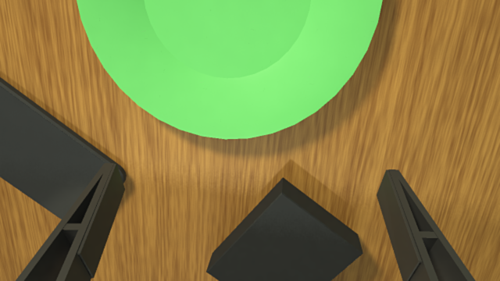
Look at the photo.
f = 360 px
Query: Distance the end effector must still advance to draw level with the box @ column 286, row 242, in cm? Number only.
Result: 8
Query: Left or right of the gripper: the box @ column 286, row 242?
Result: right
